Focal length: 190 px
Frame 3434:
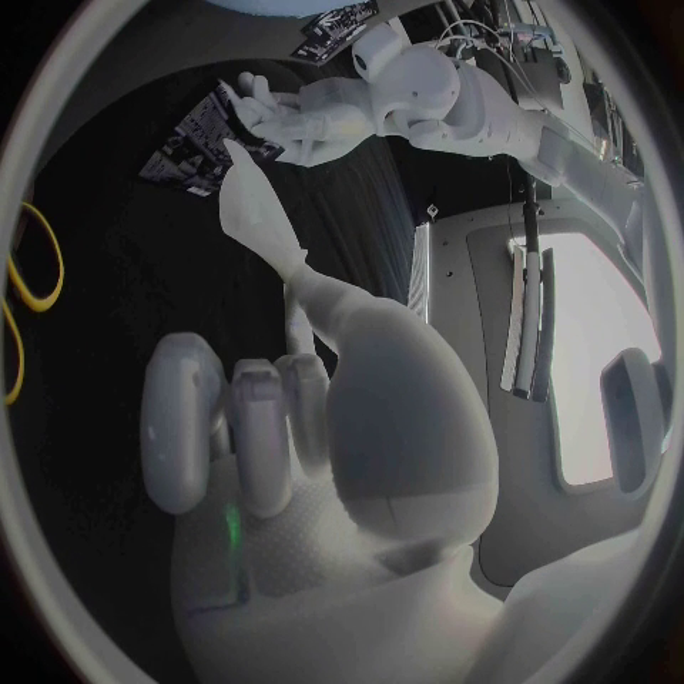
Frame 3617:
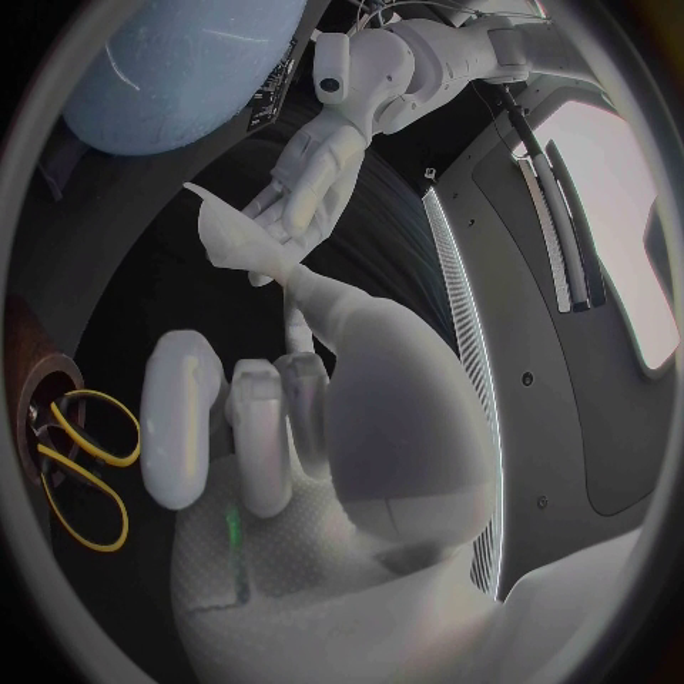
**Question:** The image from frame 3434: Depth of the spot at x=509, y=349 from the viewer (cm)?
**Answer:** 38.7 centimetres

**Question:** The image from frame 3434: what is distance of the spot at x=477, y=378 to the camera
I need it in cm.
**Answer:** 122.6 centimetres

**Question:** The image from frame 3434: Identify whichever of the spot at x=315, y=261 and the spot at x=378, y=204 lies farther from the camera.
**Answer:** the spot at x=378, y=204

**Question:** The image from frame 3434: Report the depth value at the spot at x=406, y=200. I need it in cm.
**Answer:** 241.7 centimetres

